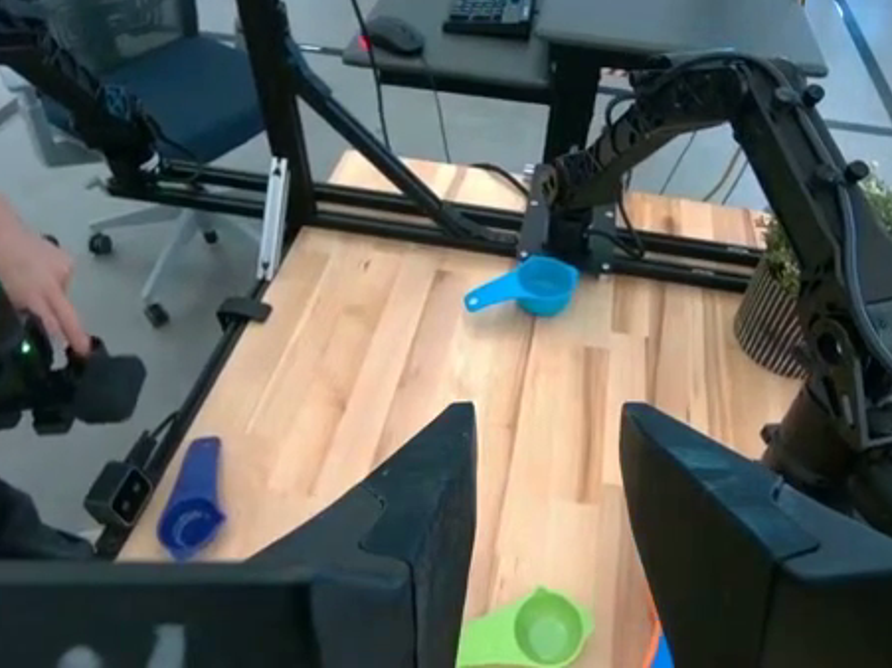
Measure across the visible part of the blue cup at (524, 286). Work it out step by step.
Physical span ≈ 11.6 cm
Opposite edges: (483, 286), (574, 286)
Apparent span = 574 - 483 = 91 px
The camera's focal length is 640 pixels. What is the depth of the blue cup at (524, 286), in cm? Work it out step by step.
Depth = focal length · physical span / apparent span = 640 · 11.6 / 91 = 81.6 cm
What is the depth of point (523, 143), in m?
2.468
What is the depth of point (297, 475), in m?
0.635
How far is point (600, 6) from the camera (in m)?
1.079
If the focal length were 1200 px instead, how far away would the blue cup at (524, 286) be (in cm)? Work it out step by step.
Depth = focal length · physical span / apparent span = 1200 · 11.6 / 91 = 153.0 cm
